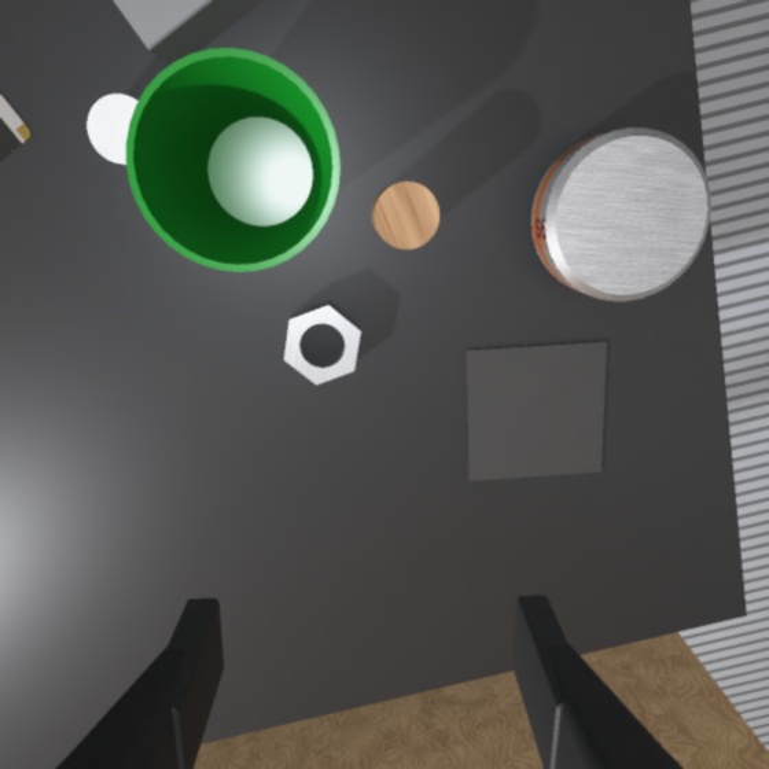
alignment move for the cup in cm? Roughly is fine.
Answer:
7cm left and 10cm up
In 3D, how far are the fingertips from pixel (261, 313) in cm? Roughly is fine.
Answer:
approx. 26cm
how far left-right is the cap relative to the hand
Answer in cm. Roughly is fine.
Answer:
12cm left
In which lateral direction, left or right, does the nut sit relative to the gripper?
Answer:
left
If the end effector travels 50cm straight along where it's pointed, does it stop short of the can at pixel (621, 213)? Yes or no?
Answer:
no
